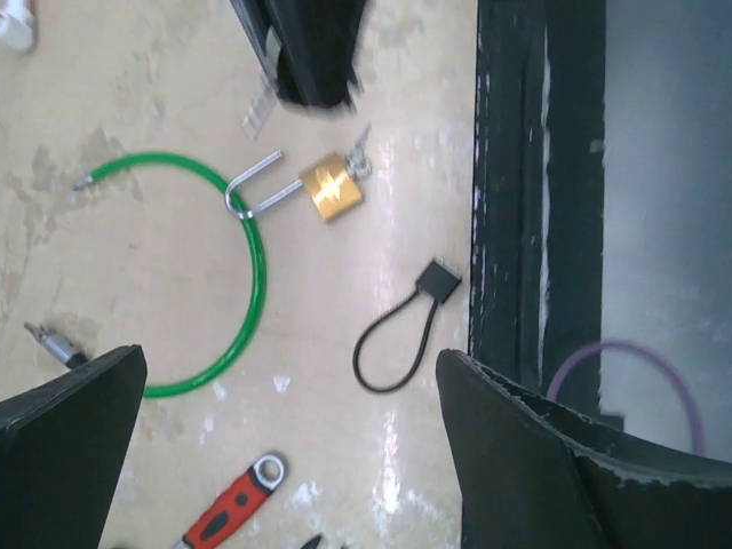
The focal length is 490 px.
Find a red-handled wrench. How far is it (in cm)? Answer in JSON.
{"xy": [255, 485], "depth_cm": 48.0}
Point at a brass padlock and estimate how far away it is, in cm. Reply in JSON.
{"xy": [329, 180], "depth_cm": 49.4}
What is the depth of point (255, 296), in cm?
50.7
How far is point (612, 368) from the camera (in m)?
0.418
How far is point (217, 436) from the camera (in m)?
0.512
